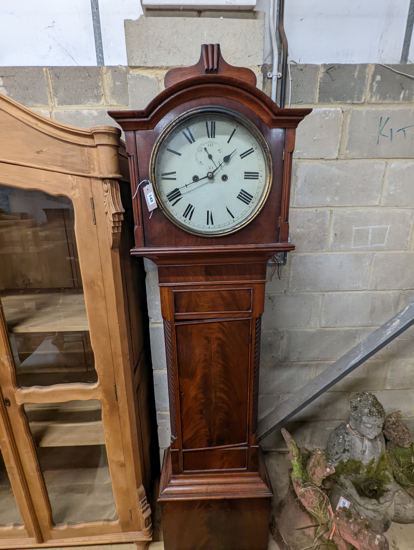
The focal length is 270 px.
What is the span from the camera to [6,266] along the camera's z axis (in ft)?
2.87

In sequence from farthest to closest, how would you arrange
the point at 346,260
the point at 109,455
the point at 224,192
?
1. the point at 346,260
2. the point at 109,455
3. the point at 224,192

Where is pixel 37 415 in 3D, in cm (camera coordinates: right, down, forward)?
(-63, 52, 102)

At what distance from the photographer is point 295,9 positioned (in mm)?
1071

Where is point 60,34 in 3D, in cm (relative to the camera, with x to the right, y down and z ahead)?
(-58, -95, 107)

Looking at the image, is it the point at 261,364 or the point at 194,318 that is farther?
the point at 261,364

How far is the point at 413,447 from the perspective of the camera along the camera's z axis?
129cm

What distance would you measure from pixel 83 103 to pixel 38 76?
0.19 m

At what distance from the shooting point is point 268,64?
108 cm

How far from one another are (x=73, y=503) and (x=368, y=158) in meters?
1.88

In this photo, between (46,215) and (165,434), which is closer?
(46,215)

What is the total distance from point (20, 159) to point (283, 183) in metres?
0.73

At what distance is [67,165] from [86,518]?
1.34 m

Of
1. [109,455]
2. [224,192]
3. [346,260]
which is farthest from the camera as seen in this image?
[346,260]

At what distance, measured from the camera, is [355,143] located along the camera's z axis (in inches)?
45.2

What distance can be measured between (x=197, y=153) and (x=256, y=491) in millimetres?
1172

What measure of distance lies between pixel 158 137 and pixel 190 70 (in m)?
0.20

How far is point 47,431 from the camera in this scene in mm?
1052

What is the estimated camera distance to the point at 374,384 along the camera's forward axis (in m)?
1.44

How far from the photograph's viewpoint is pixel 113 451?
1019 mm

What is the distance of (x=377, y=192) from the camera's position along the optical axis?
47.1 inches

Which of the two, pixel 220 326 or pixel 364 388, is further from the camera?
pixel 364 388

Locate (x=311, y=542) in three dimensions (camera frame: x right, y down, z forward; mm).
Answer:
(411, 1052, 1074)
